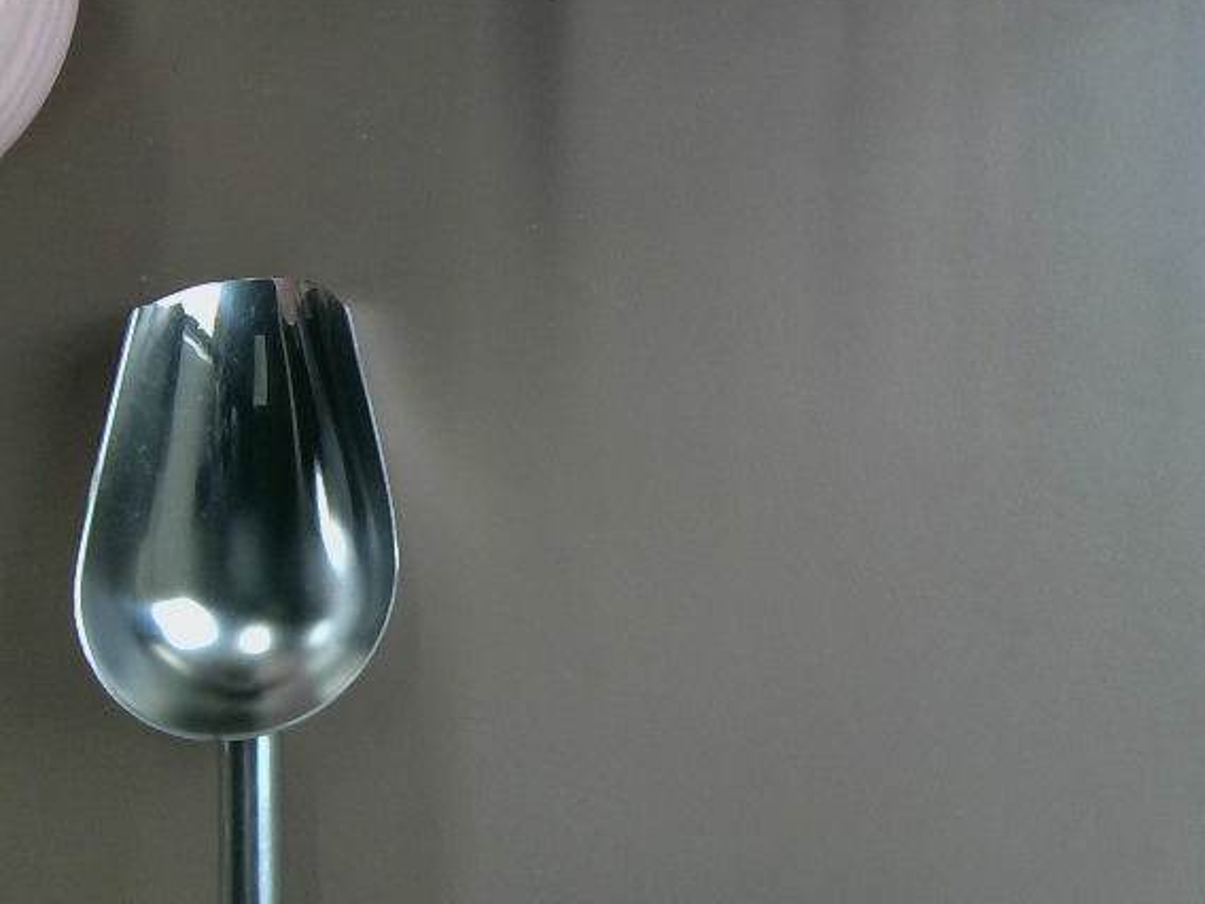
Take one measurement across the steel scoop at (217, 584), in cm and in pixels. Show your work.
True span ≈ 9.9 cm
Endpoints: (76, 558), (389, 617)
Span in the image = √((389 − 76)² + (617 − 558)²) = 319 px
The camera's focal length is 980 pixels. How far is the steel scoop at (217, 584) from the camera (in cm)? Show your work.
Depth = focal length × true span ÷ span in the image = 980 × 9.9 ÷ 319 = 30.4 cm
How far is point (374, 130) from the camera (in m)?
0.350
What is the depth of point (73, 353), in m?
0.342
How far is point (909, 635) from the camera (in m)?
0.374
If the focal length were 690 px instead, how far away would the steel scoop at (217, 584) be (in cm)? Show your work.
Depth = focal length × true span ÷ span in the image = 690 × 9.9 ÷ 319 = 21.4 cm
